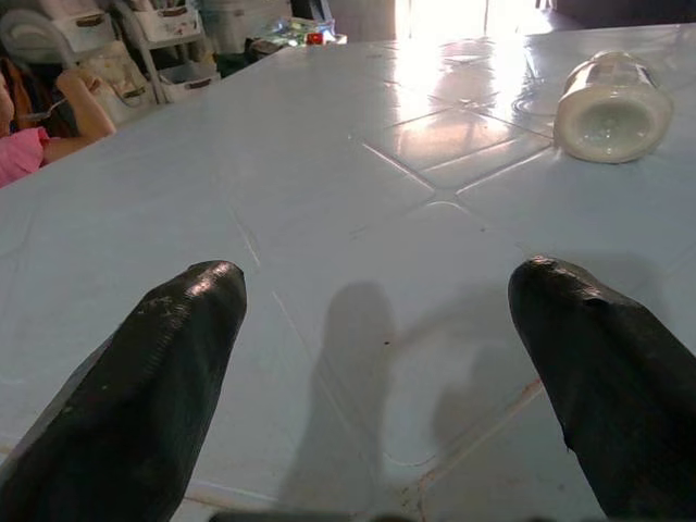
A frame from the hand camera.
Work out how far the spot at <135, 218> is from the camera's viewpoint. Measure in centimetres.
27.1

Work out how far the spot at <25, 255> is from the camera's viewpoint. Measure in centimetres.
24.5

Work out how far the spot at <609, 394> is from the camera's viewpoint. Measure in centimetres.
6.9

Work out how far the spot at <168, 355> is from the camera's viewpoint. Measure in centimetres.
6.6

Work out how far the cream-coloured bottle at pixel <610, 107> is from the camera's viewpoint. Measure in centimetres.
25.7

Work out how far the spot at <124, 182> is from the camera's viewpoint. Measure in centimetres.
32.0

